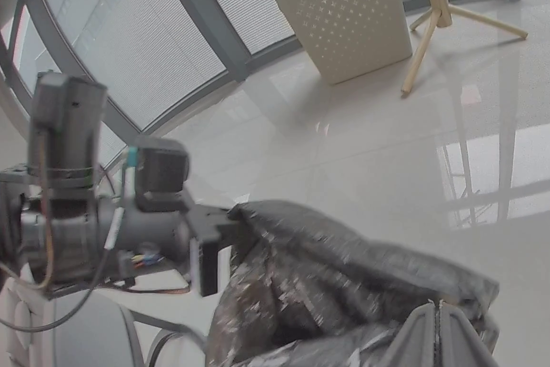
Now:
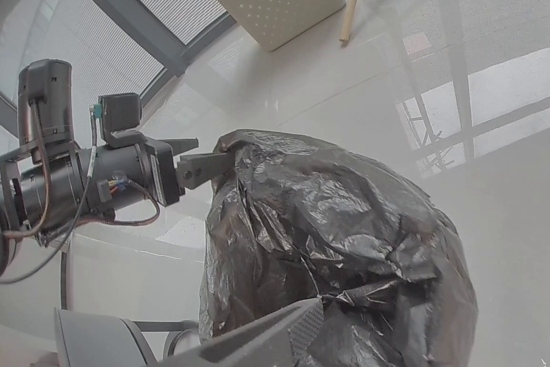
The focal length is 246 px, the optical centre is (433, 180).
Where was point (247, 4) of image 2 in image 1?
[317, 34]
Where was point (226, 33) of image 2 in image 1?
[292, 54]
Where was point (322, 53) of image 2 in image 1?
[380, 97]
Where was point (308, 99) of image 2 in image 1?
[359, 140]
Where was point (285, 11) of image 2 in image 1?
[351, 48]
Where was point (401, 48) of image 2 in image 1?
[458, 107]
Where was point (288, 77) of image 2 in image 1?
[343, 113]
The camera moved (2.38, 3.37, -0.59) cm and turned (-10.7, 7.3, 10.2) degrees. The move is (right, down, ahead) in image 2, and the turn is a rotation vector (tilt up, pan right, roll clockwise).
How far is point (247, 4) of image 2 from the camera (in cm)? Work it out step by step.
Same point in image 1: (317, 34)
Lens distortion: too large to triangulate
Depth ≈ 51.2 cm
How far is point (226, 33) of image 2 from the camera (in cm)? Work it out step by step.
Same point in image 1: (292, 54)
Lens distortion: too large to triangulate
Depth ≈ 87.1 cm
